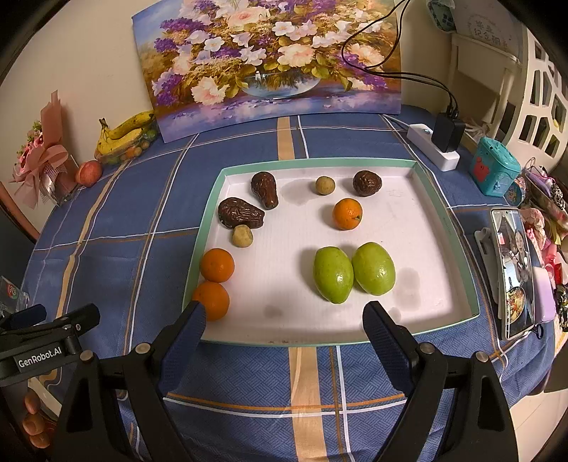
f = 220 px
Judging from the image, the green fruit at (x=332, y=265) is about 5 cm long.
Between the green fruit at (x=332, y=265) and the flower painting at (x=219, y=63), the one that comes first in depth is the green fruit.
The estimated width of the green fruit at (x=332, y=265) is 4 cm.
